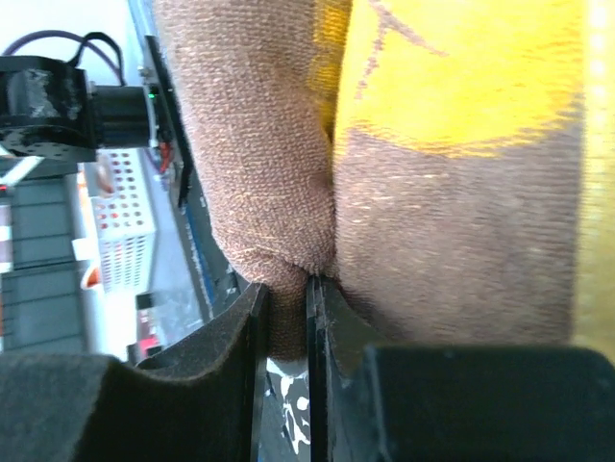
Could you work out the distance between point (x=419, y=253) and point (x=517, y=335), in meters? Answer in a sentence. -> The 3D distance between point (x=419, y=253) and point (x=517, y=335) comes to 0.028 m.
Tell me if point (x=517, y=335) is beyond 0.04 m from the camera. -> Yes.
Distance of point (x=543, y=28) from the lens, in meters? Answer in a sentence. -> Relative to the camera, point (x=543, y=28) sits at a depth of 0.073 m.
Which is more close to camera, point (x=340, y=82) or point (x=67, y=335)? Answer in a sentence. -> Of point (x=340, y=82) and point (x=67, y=335), the shallower in depth is point (x=340, y=82).
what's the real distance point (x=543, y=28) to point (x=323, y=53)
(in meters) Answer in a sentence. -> Between point (x=543, y=28) and point (x=323, y=53), the distance is 0.060 m.
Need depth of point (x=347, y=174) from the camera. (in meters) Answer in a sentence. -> Along the camera's viewing axis, point (x=347, y=174) is 0.116 m out.
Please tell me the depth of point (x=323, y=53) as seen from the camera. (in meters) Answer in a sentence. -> The estimated depth of point (x=323, y=53) from the camera is 0.118 m.
